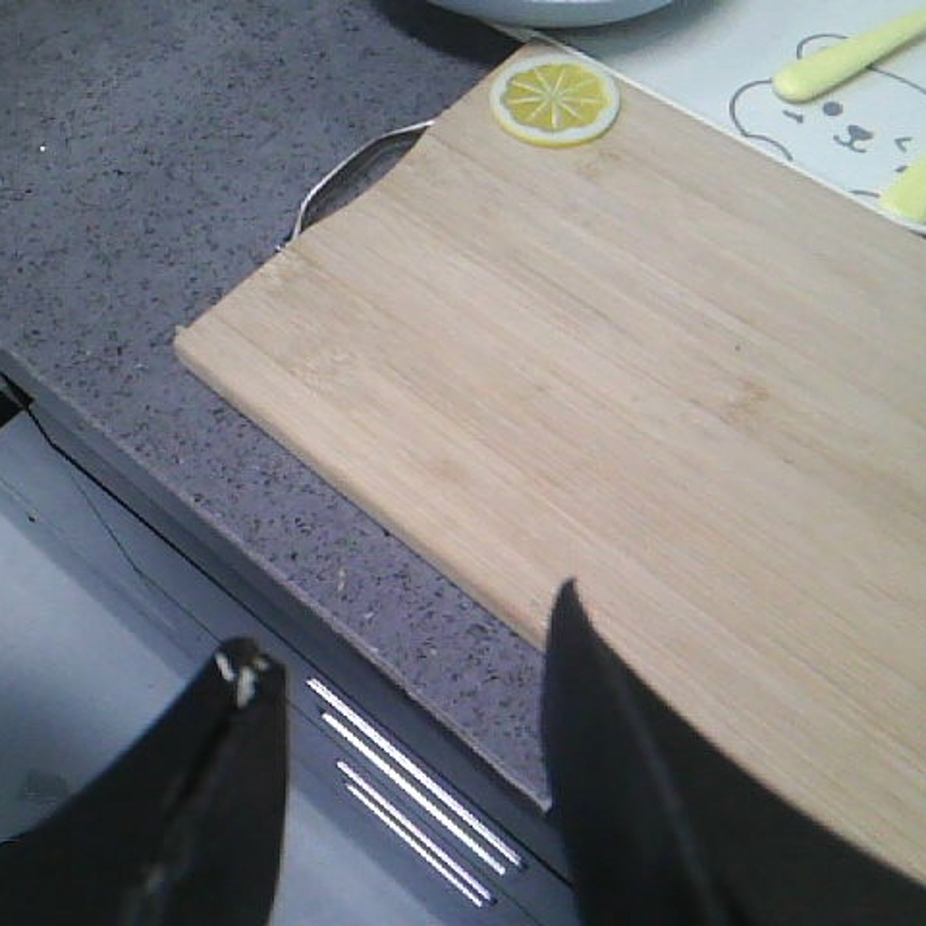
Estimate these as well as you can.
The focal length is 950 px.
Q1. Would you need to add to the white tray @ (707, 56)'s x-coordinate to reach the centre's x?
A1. no

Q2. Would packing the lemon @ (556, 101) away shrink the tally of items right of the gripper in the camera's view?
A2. yes

